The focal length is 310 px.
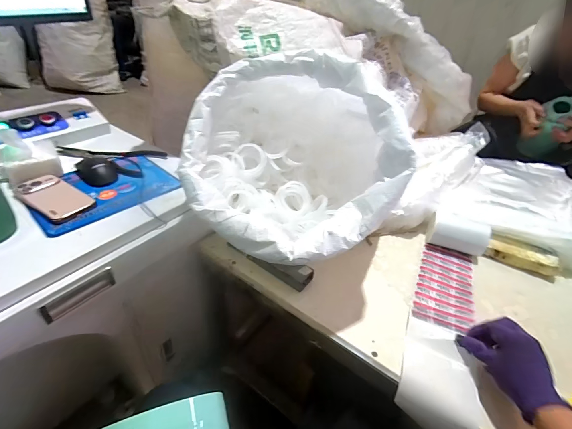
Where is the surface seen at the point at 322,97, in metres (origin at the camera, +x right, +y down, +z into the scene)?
(0.076, -0.245, 0.651)

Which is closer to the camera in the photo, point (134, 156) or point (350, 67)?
point (350, 67)

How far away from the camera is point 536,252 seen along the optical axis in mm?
671

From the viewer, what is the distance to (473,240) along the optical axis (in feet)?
2.287

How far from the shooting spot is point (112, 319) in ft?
2.031

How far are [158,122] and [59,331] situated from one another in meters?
0.931

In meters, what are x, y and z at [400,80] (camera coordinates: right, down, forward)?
(0.315, -0.368, 0.854)

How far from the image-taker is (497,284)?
24.80 inches

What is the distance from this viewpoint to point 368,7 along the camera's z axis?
80.6 centimetres

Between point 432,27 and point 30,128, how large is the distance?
7.832 feet

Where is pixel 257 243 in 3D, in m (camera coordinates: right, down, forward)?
(-0.042, 0.043, 0.458)

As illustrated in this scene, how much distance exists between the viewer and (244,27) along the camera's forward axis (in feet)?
2.208

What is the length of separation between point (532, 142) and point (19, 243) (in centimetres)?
150.1

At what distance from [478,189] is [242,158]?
660 millimetres

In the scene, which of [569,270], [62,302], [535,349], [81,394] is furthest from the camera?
[81,394]

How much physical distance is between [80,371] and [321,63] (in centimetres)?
106.7

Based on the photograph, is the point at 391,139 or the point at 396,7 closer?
the point at 391,139

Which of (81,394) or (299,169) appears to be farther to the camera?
(81,394)

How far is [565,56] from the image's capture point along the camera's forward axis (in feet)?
4.186

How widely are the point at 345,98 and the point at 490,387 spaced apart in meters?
0.559

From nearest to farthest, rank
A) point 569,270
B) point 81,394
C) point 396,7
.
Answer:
point 569,270, point 396,7, point 81,394

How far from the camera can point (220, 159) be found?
580mm

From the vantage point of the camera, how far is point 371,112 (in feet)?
1.577
